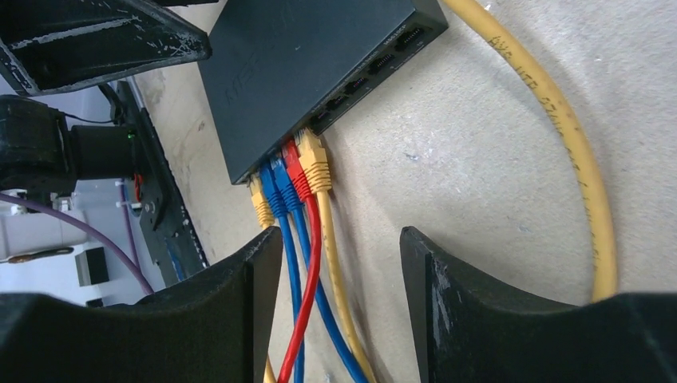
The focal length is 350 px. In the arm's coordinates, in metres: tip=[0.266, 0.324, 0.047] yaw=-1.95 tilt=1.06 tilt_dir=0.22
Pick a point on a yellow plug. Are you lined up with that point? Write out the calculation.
Yellow plug: at (314, 161)
Where the gripper would land if it went straight down: (389, 248)
Gap right in the picture ≈ -0.034 m
Gap up in the picture ≈ 0.044 m
Picture right, in the arm's axes = (cos(yaw), sin(yaw)) = (cos(-1.95), sin(-1.95)) = (-0.370, -0.929)
Picture up, in the arm's axes = (-sin(yaw), cos(yaw)) = (0.929, -0.370)
Move = gap right * picture right + gap up * picture up = -0.034 * (-0.370, -0.929) + 0.044 * (0.929, -0.370) = (0.053, 0.015) m
Target = tip + move = (0.266, 0.324) + (0.053, 0.015) = (0.319, 0.339) m
Distance to move = sqrt(0.053^2 + 0.015^2) = 0.055 m
Lined up (within 0.02 m)? 0.055 >= 0.02, so no
